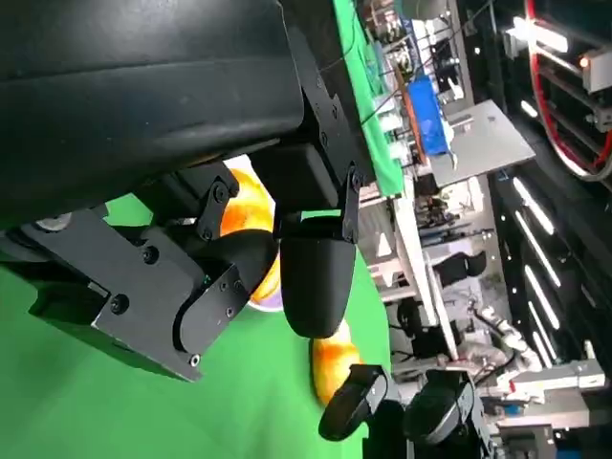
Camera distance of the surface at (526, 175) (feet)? 18.0
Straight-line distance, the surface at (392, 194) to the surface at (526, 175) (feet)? 17.1
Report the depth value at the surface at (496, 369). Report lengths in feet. 7.9
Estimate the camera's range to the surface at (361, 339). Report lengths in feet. 2.0
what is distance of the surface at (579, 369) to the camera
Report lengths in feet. 7.5
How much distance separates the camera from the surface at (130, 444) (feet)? 0.6
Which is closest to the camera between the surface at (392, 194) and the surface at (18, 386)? surface at (18, 386)
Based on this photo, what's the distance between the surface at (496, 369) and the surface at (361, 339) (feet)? 7.3
